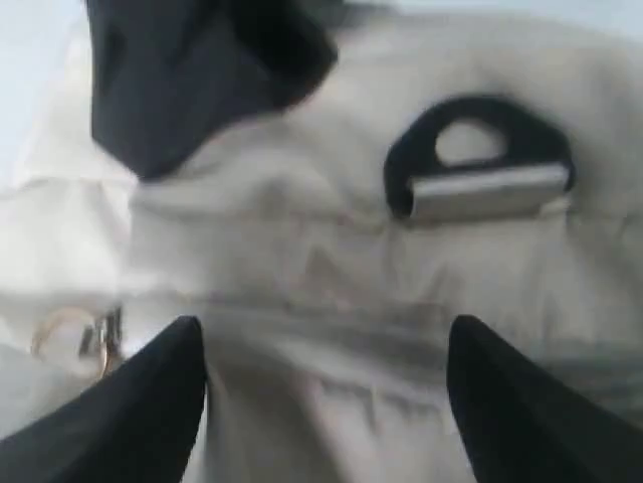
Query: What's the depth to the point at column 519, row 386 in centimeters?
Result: around 8.5 cm
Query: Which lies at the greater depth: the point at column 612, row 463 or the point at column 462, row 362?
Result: the point at column 462, row 362
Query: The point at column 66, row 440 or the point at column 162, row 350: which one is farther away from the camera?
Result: the point at column 162, row 350
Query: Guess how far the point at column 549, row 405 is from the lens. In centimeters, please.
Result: around 7.9 cm
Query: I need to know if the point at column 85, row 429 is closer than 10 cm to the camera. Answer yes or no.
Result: yes
